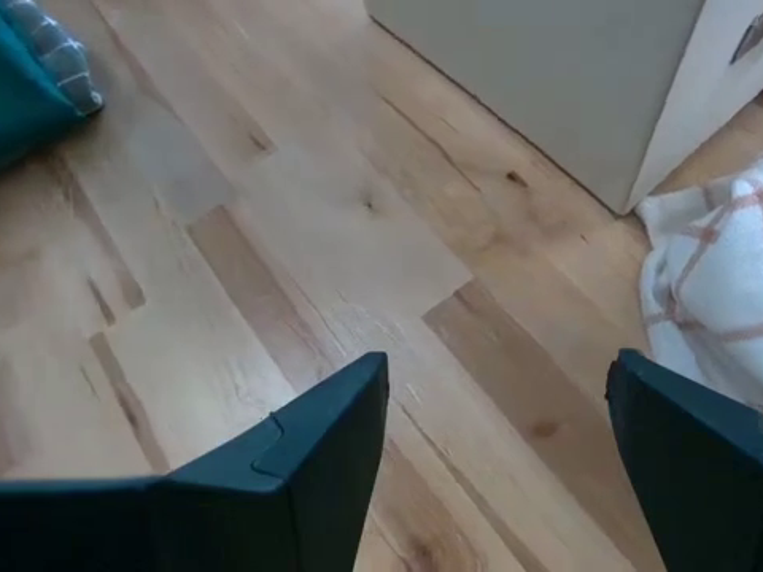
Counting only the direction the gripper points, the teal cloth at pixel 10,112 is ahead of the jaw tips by 284 mm.
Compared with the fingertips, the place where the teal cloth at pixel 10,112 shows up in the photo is higher.
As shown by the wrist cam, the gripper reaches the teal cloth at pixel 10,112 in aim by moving up.
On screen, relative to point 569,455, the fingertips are higher.
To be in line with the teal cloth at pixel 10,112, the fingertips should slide 325 mm left.
